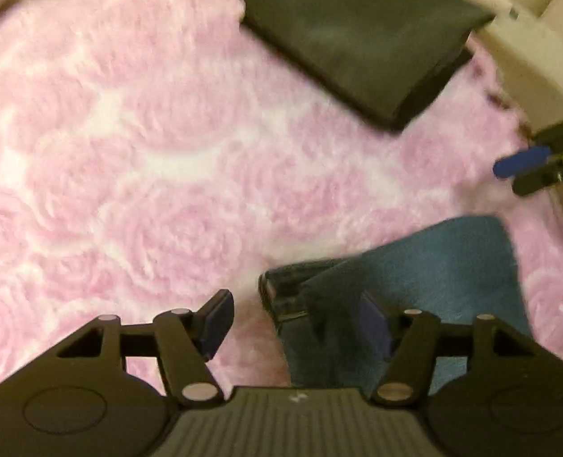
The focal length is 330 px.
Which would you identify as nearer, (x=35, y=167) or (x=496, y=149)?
(x=35, y=167)

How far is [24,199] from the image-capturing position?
0.274 metres

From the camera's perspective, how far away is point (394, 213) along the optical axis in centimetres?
32.9

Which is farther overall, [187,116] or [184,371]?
[187,116]

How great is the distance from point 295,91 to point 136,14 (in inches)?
11.68

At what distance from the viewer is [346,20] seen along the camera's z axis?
318 mm

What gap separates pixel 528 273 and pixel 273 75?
410mm

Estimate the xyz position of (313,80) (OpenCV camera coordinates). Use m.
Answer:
(0.037, -0.182, 0.379)

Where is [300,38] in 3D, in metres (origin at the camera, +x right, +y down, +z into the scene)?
(0.018, -0.204, 0.316)

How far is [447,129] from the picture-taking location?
0.399 meters

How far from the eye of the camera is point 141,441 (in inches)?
1.80

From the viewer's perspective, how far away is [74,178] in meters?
0.293

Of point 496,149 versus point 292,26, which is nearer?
point 292,26

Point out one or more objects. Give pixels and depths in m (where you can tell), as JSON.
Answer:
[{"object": "folded dark garment", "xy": [359, 29], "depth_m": 0.315}, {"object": "jeans", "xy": [430, 270]}, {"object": "pink fluffy blanket", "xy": [125, 132], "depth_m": 0.320}]

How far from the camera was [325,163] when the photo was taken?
13.19 inches

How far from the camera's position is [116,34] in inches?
14.83

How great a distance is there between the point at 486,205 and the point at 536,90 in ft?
1.618

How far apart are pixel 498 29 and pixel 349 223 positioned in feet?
2.433
